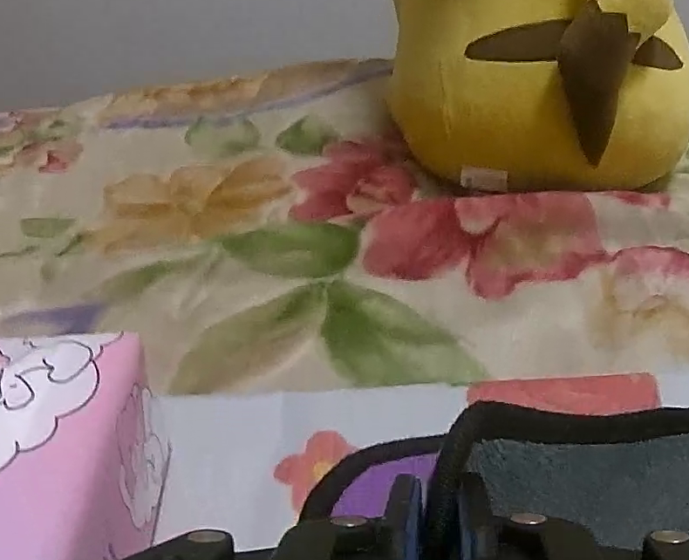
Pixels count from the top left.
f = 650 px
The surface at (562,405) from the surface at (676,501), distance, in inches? 2.4 in
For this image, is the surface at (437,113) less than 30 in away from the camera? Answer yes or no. Yes
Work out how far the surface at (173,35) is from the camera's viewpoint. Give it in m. 1.343 m
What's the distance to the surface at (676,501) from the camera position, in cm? 17.4 cm
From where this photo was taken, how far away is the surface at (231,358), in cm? 30.3 cm
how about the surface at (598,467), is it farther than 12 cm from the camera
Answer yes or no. Yes
